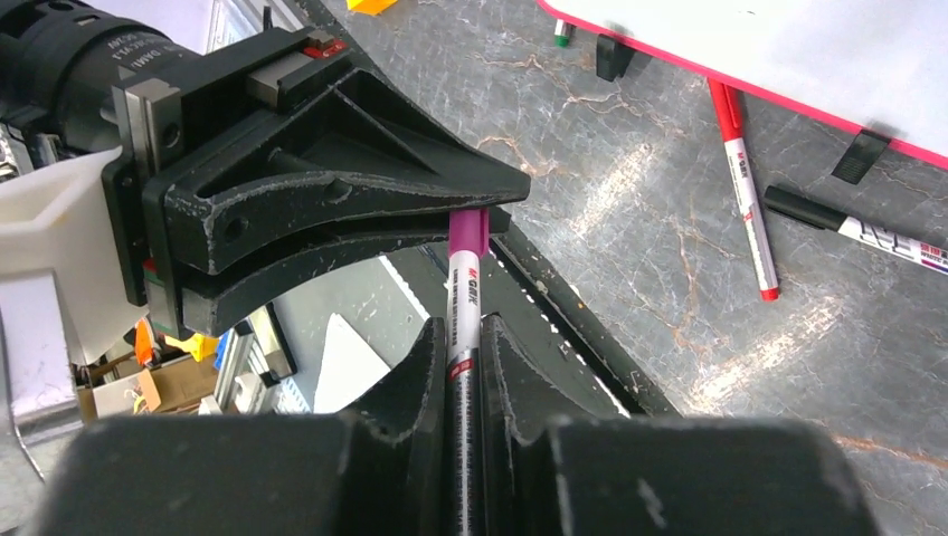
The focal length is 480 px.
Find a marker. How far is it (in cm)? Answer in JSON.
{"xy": [722, 92], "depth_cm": 28.2}
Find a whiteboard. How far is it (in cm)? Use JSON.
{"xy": [841, 58], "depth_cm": 21.6}
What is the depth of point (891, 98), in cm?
21.3
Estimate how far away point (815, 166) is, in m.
0.270
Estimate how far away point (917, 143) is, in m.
0.220
